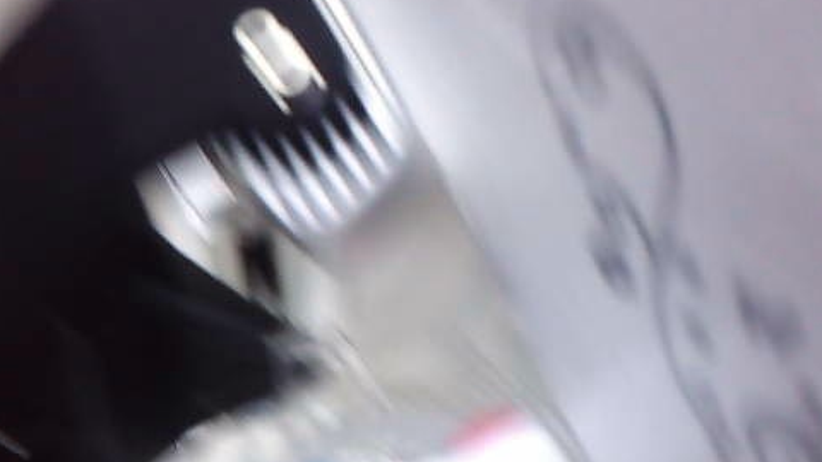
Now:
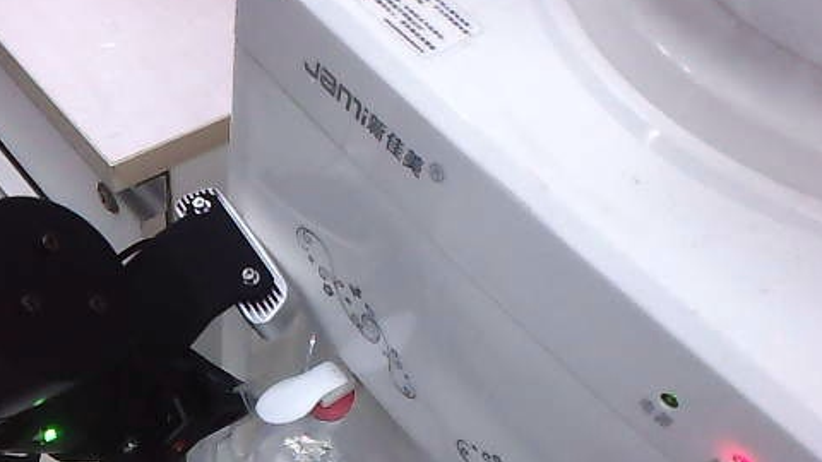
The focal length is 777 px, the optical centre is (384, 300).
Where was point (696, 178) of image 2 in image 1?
out of view
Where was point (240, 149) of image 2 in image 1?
out of view
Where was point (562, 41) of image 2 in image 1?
out of view
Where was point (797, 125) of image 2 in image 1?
out of view
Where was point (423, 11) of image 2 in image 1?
out of view
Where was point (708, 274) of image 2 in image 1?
out of view
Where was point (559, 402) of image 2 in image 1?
out of view
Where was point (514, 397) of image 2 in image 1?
out of view
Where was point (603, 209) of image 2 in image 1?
out of view
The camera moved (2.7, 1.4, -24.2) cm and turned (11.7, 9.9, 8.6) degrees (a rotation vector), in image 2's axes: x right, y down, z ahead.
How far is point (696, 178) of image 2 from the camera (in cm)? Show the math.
Same point in image 1: out of view, so can't triangulate
Depth by eye: about 23.3 cm
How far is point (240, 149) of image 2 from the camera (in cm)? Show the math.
Same point in image 1: out of view, so can't triangulate
Depth by eye: about 33.5 cm
